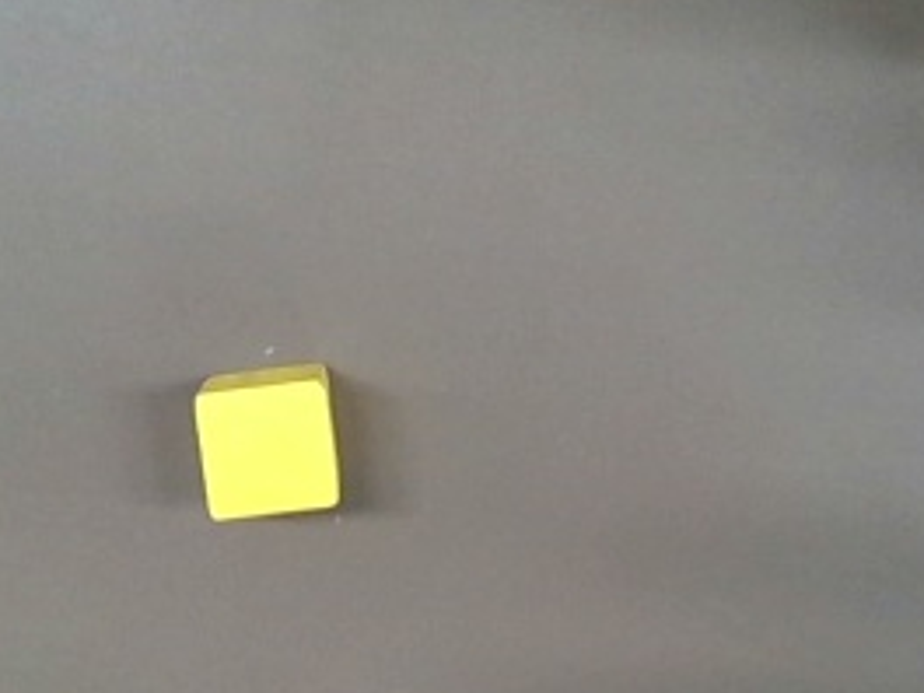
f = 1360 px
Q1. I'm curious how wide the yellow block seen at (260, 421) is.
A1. roughly 0.052 m

